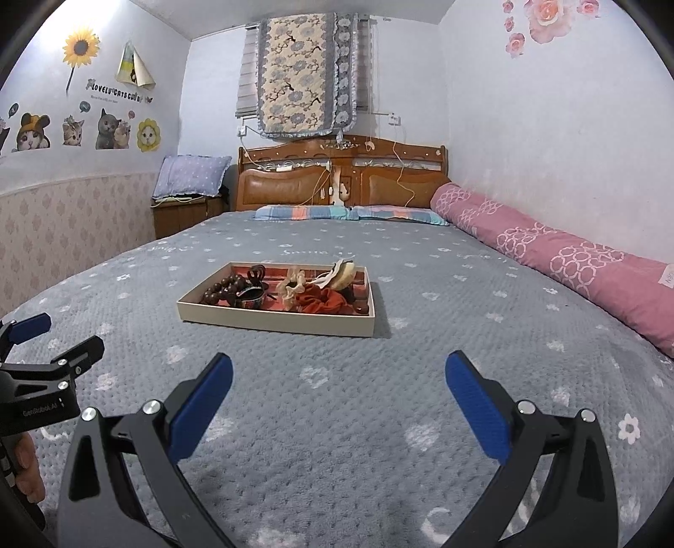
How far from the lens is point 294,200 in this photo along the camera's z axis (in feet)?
6.363

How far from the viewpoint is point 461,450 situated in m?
0.175

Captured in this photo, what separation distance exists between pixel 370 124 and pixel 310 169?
65.1 cm

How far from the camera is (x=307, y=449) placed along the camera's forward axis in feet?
0.624

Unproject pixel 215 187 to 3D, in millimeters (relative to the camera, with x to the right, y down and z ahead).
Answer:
(-964, -701, 1795)

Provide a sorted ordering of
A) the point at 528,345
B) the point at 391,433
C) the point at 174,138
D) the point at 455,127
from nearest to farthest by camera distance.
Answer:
the point at 391,433 < the point at 528,345 < the point at 455,127 < the point at 174,138

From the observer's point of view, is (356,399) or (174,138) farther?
(174,138)

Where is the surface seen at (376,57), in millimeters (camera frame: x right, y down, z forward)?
(347, -1968, 1689)

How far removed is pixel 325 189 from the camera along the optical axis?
6.391ft

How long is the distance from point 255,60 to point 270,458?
2.684 m

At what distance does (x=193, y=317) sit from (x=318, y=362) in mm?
230

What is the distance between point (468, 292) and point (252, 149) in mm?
2106

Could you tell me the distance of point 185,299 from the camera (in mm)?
406

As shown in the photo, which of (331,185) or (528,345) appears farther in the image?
(331,185)

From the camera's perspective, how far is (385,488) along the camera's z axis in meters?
0.149

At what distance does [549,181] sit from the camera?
2.662 ft

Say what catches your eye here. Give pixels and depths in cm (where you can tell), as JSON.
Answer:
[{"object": "shallow cream tray", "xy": [274, 320], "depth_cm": 37.3}, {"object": "cream scrunchie", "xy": [292, 287]}, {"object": "rust-red scrunchie", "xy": [322, 304], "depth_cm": 41.7}, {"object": "cream hair clip", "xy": [343, 274], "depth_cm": 46.1}, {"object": "wooden headboard", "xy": [337, 177], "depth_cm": 195.1}, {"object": "dark wooden bead bracelet", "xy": [219, 290]}]

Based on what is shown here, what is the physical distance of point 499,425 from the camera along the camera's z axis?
6.0cm
